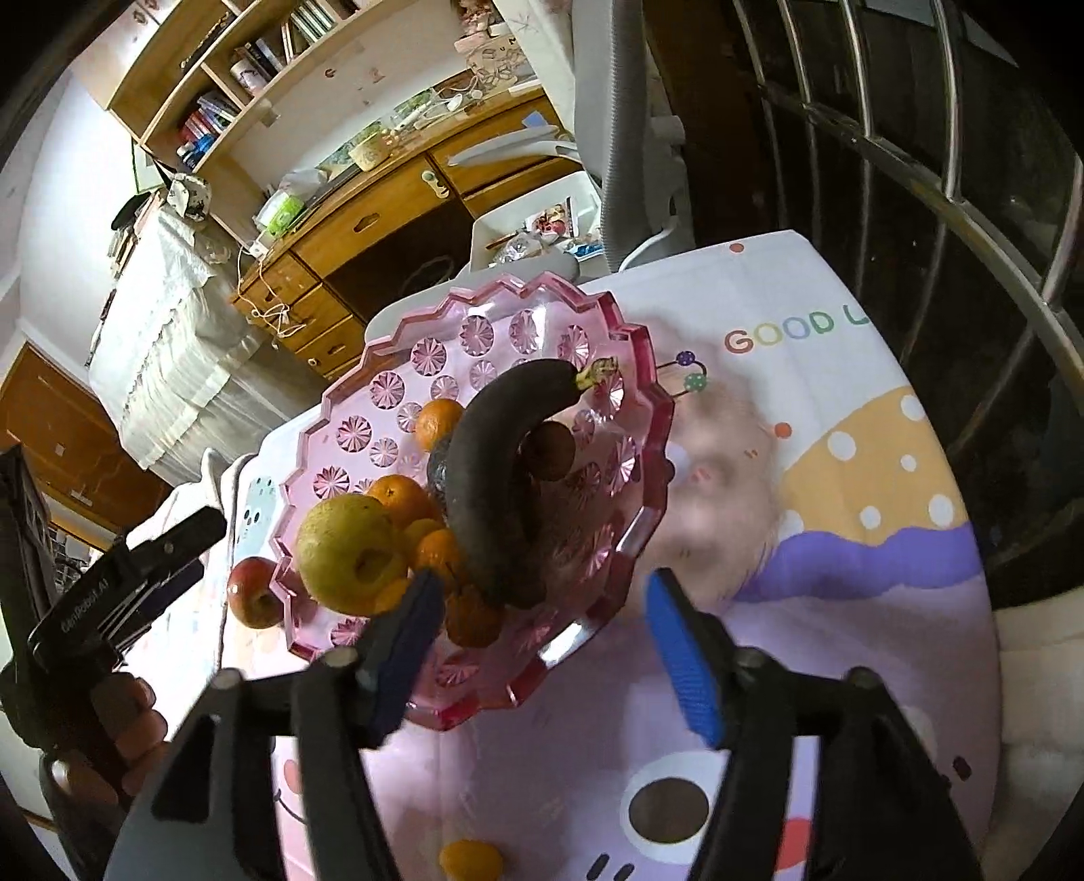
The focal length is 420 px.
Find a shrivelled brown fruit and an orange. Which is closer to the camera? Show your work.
Shrivelled brown fruit: pixel (547, 451), depth ≈ 22.2 cm
Orange: pixel (442, 414), depth ≈ 26.8 cm
Depths: 22.2 < 26.8
Closer to the camera: shrivelled brown fruit
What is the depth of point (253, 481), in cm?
45.2
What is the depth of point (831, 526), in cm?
17.5
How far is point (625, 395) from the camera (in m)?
0.20
